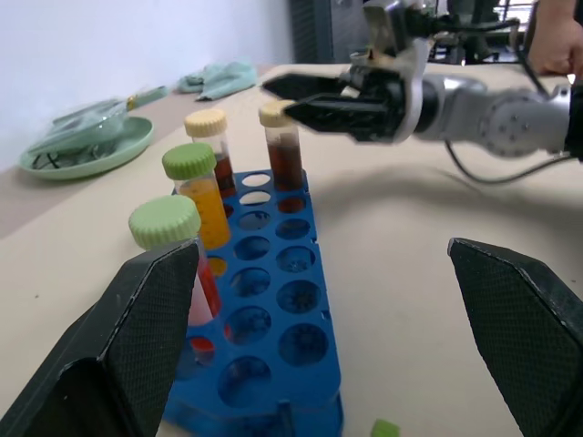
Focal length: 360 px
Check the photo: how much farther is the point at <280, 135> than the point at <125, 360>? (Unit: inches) 9.0
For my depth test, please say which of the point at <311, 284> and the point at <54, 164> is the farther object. point at <54, 164>
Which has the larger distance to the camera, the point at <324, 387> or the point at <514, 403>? point at <324, 387>
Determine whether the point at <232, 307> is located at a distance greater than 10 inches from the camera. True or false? false
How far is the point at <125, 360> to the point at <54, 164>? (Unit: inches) 21.8
